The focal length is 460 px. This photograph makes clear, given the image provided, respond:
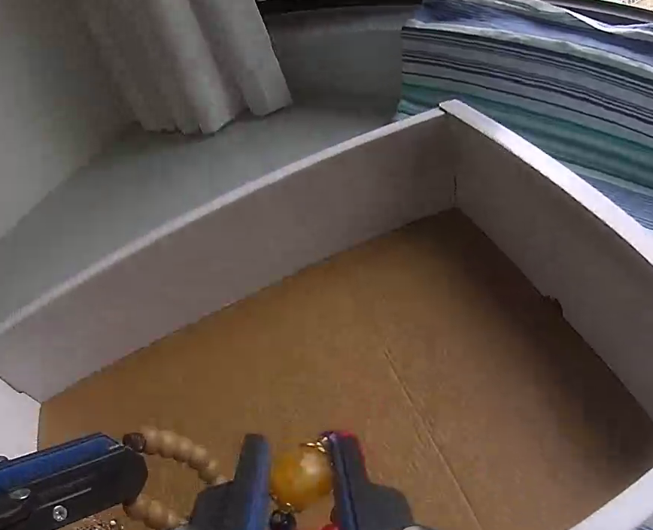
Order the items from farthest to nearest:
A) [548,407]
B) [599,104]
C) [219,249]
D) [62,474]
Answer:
[599,104] > [219,249] > [548,407] > [62,474]

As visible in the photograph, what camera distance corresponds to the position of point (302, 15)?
67.9 cm

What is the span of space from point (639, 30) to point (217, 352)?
0.52 meters

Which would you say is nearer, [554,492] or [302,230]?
[554,492]

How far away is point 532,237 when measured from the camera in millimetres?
313

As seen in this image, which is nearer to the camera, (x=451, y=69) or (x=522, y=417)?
(x=522, y=417)

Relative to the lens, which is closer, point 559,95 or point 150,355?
point 150,355

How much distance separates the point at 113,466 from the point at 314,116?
582mm

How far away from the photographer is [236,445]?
0.30 m

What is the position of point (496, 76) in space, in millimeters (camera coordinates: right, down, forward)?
(185, -210, 453)

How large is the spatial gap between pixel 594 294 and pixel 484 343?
86mm

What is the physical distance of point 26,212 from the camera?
0.76m

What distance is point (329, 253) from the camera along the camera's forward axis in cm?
40.1

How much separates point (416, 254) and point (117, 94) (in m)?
0.75

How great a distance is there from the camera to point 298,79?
0.68m

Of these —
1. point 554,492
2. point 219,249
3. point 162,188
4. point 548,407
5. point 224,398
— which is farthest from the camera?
point 162,188

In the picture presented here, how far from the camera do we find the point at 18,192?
0.74m

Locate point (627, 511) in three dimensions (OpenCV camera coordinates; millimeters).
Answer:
(115, 86, 126)

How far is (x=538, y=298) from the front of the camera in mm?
322

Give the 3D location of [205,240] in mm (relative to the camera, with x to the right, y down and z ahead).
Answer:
(-92, -19, 345)

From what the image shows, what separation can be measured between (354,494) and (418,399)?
211 mm

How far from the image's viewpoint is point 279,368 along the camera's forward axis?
337 mm

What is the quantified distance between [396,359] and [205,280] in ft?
0.54
